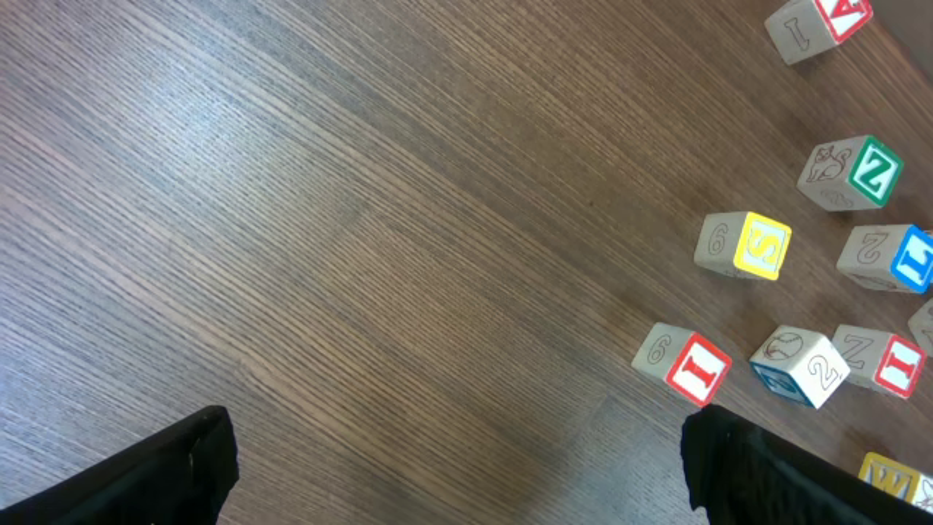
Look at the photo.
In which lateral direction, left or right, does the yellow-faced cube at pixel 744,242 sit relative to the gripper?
Right.
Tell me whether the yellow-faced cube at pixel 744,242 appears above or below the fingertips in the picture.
Above.
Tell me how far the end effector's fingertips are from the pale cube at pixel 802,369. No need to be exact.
Around 0.24 meters.
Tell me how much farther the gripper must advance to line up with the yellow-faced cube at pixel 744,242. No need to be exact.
Around 0.15 meters.
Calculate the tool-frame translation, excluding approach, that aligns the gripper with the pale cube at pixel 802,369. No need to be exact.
Right 0.18 meters and down 0.09 meters.
